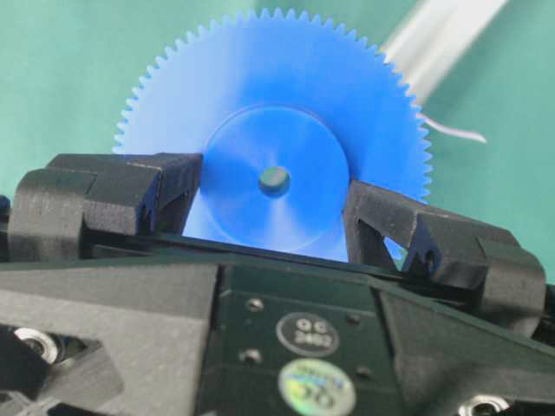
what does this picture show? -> A black two-fingered gripper is positioned over a blue toothed gear with a center hole, on a green surface.
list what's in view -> blue gear, black gripper, green surface, blurry white strip, thin pale strand
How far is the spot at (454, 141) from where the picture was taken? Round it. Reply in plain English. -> In camera coordinates, the spot at (454, 141) has a depth of 30 cm.
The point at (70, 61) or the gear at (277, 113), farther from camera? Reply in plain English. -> As for the point at (70, 61) and the gear at (277, 113), the farther away is the point at (70, 61).
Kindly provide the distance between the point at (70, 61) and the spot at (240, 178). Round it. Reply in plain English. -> As the crow flies, the point at (70, 61) to the spot at (240, 178) is 15 cm.
